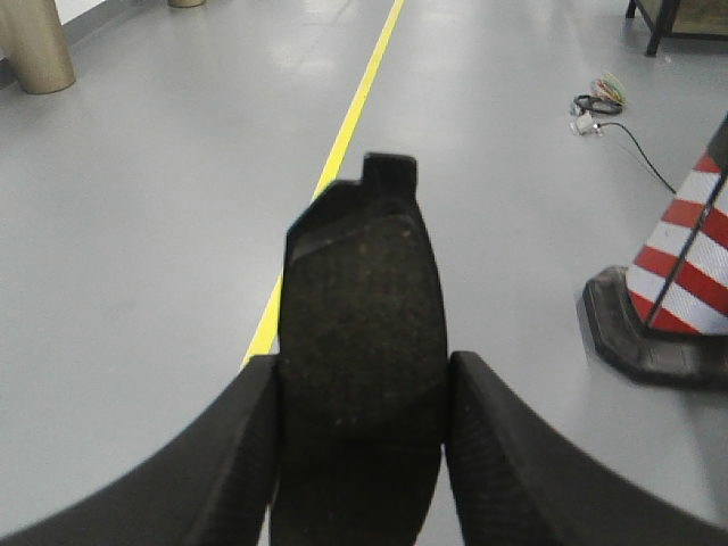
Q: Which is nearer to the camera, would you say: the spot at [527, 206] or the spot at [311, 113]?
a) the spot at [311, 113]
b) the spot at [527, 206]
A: b) the spot at [527, 206]
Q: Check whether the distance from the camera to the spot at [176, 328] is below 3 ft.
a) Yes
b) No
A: b) No
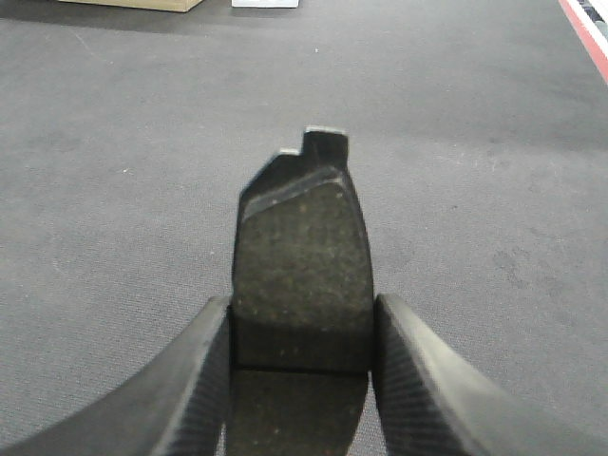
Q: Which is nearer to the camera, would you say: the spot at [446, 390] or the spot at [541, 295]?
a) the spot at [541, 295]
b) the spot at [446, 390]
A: b) the spot at [446, 390]
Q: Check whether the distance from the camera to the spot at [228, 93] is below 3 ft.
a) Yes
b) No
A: a) Yes
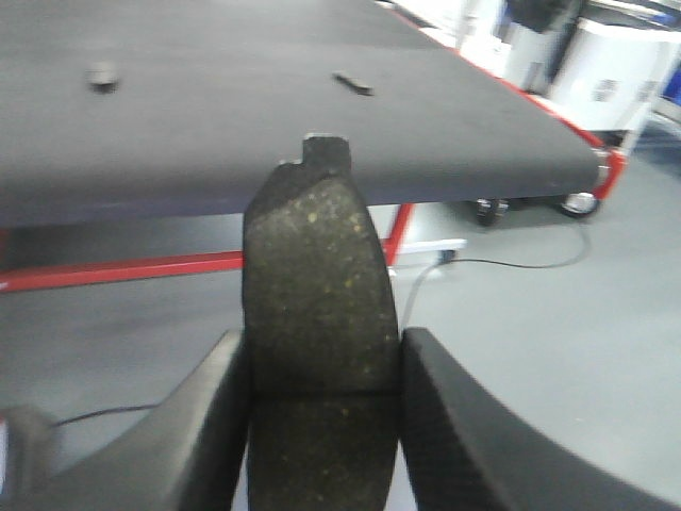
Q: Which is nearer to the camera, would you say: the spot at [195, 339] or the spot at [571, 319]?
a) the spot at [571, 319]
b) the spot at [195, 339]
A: b) the spot at [195, 339]
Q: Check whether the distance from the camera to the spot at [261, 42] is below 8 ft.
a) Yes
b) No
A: a) Yes
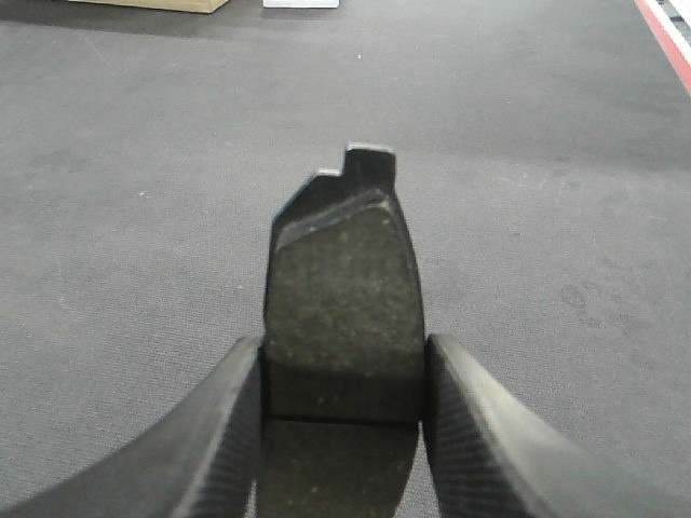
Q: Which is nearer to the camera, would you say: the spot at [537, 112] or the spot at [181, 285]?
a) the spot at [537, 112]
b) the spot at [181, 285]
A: b) the spot at [181, 285]
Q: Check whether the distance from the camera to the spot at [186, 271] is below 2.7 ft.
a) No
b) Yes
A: b) Yes
